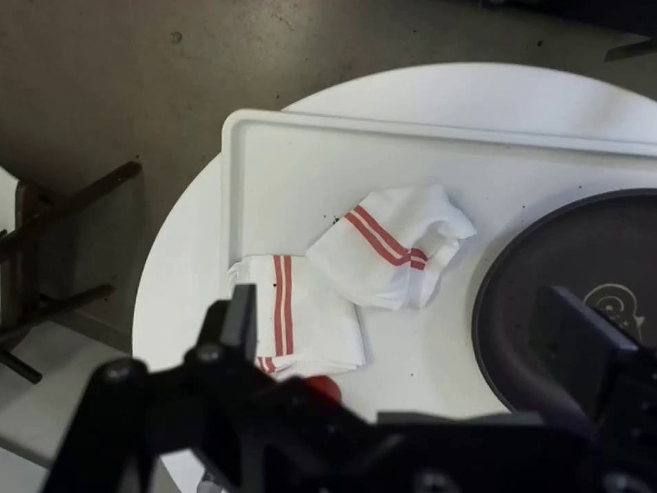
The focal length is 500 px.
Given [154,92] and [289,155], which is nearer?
[289,155]

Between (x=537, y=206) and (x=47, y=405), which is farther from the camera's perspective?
(x=47, y=405)

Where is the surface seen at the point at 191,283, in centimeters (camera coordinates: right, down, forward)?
(-19.9, 5.3, 71.6)

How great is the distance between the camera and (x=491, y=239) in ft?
2.022

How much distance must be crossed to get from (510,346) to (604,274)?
0.136 meters

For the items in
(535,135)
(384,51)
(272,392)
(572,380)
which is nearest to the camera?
(272,392)

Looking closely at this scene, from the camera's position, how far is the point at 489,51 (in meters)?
1.305

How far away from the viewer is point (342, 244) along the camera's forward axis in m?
0.616

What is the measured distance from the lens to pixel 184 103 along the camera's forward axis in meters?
1.497

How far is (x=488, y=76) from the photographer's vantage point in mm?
559

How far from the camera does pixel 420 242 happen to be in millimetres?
593

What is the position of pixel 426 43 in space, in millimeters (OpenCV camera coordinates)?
(252, -528, 1324)

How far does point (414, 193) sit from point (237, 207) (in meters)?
0.225

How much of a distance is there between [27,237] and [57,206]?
11.9cm

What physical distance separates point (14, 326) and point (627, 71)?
1658 millimetres

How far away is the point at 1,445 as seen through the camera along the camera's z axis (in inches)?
51.69

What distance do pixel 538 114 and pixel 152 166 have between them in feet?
4.245

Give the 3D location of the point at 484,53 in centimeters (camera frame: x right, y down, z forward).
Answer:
(39.6, -49.3, 131.2)

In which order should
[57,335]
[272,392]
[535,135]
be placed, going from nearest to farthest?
[272,392] < [535,135] < [57,335]

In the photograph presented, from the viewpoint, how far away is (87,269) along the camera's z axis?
1749 mm

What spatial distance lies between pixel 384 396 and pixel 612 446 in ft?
2.142

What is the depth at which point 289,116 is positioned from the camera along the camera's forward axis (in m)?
0.604

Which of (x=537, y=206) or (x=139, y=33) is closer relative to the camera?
(x=537, y=206)
